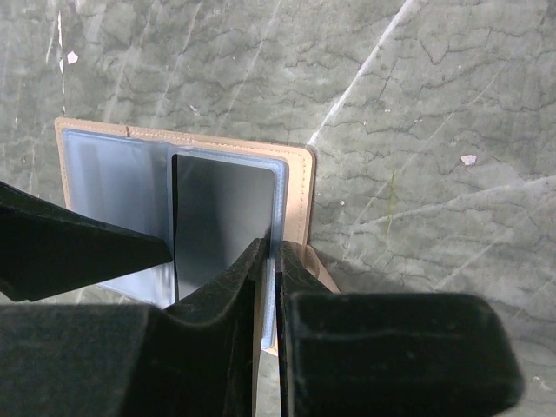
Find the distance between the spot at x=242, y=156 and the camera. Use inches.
6.0
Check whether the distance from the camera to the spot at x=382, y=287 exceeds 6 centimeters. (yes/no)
yes
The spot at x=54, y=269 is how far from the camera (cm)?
15.9
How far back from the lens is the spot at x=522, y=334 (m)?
0.123
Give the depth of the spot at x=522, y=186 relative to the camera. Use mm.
111
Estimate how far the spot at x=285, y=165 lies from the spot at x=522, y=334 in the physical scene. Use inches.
4.3
